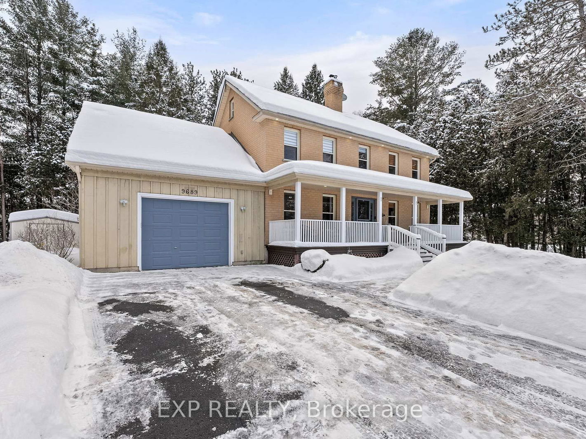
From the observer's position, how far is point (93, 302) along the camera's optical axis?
14.5 ft

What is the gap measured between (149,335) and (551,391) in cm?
389

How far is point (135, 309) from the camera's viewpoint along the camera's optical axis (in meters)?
4.09

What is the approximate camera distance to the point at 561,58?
716 centimetres

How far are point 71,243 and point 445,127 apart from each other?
20.3 metres

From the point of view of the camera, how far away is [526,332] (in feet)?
12.0

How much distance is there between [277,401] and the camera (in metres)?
1.99

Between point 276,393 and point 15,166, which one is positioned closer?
point 276,393

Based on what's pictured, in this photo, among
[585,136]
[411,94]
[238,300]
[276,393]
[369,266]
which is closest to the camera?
[276,393]

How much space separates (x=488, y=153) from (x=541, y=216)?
4.40m

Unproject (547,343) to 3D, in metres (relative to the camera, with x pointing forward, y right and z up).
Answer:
(3.36, 3.08, -1.50)

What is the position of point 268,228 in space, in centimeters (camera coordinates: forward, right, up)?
(989, -87, -33)

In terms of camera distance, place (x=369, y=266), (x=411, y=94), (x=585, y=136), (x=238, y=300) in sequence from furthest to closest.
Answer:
(x=411, y=94) > (x=585, y=136) > (x=369, y=266) > (x=238, y=300)

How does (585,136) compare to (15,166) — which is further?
(15,166)

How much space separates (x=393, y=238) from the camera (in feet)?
36.0

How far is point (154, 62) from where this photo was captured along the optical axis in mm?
22060

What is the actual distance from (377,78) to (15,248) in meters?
26.4

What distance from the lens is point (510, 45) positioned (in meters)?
8.19

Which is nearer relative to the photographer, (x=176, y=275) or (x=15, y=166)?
(x=176, y=275)

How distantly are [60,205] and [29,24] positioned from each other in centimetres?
1199

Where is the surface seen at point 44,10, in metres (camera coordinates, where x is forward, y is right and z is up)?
(17.79, -16.21, 13.65)

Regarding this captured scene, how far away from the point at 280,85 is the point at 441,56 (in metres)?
14.1

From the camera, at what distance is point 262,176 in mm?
9560
